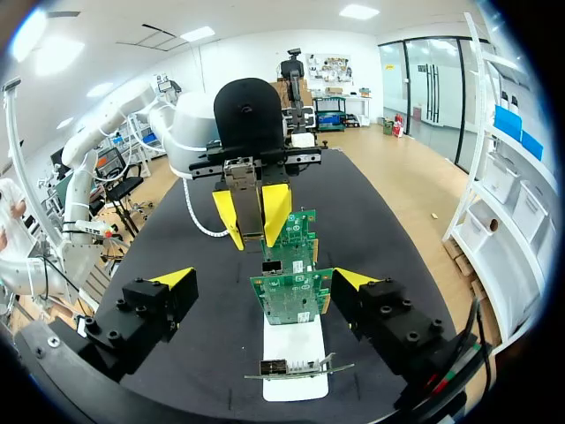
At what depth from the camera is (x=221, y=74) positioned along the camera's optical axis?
116.65 inches

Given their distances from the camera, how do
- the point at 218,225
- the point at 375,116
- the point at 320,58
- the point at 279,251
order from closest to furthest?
the point at 279,251 < the point at 218,225 < the point at 320,58 < the point at 375,116

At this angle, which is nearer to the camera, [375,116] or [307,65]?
[307,65]

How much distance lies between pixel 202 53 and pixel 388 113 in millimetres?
4348

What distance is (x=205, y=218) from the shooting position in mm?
459

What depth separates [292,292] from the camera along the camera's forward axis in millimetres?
150

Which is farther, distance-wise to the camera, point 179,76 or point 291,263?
point 179,76

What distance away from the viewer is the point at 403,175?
1.80 metres

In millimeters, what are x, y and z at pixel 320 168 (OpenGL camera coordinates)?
(161, 123, -588)

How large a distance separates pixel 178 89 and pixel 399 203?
4.33 meters

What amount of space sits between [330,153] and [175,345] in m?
0.74

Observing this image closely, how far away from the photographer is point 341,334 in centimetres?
19.7

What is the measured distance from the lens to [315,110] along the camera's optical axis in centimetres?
340.8

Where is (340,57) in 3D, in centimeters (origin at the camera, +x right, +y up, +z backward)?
(145.4, 310.2, -278.1)

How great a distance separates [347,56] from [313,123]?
1870 millimetres

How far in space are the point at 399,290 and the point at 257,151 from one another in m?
0.17

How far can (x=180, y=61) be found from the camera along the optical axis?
8.816 ft

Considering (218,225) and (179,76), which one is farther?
(179,76)

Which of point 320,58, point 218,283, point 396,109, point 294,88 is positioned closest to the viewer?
point 218,283

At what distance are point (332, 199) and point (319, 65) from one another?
3.89 m

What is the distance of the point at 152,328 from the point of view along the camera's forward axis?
51 millimetres

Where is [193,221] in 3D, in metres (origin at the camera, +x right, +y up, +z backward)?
(-0.200, -0.040, -0.456)

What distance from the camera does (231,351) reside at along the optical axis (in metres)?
0.20
